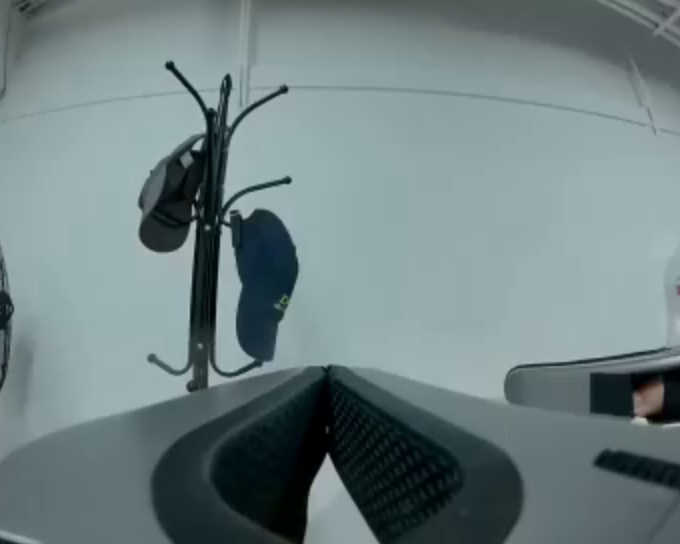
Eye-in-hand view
From the viewpoint of this photo, the spot at x=231, y=283 is 1.21 metres away.
From the lens, the spot at x=221, y=31 is about 1.36 metres away.
Checking the spot at x=337, y=17 against the spot at x=105, y=407, the one with less depth is the spot at x=105, y=407.
The distance from the camera to the spot at x=69, y=279 is 1.19 metres.
